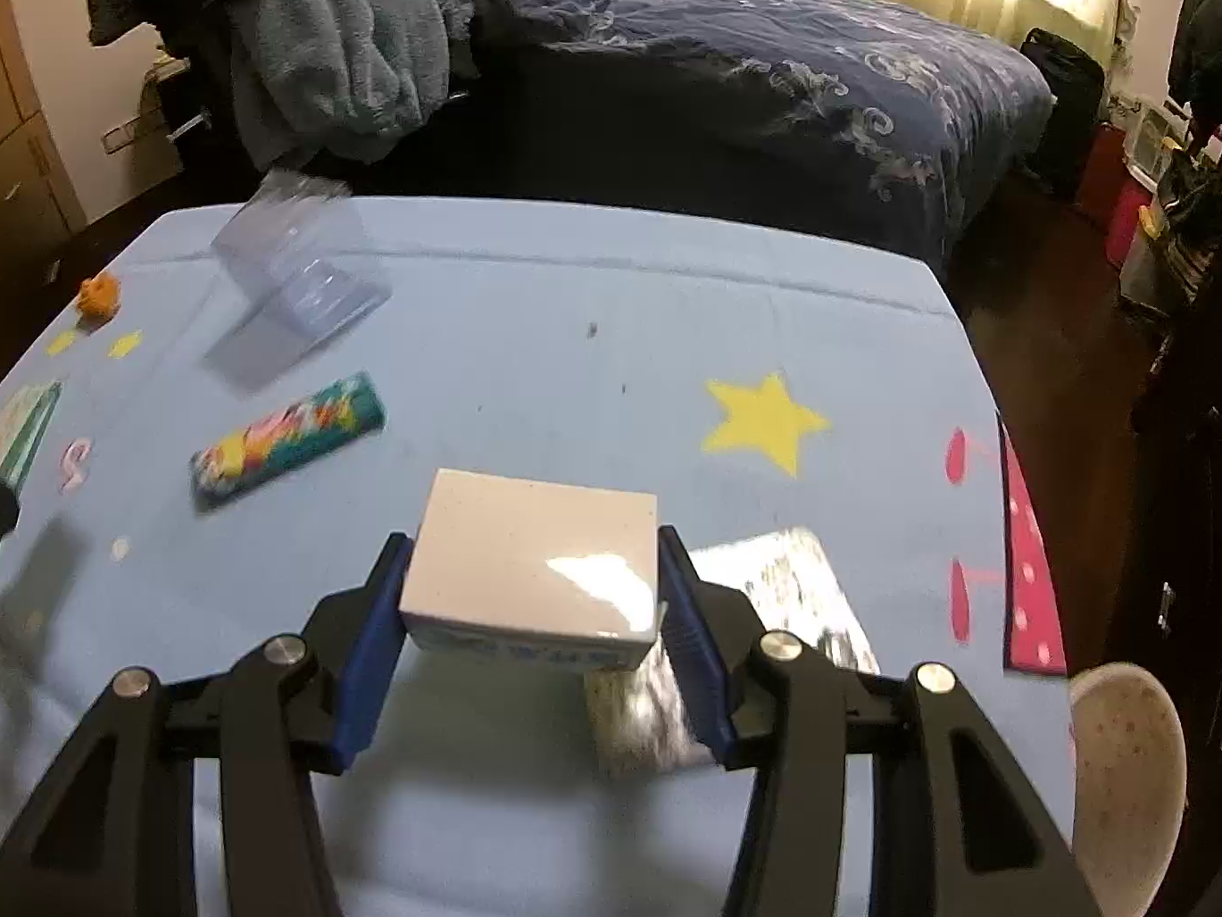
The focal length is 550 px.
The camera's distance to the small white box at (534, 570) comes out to 10.3 centimeters.
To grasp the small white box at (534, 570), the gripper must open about 4.9 centimeters.
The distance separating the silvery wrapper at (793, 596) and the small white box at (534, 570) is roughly 8.5 centimeters.
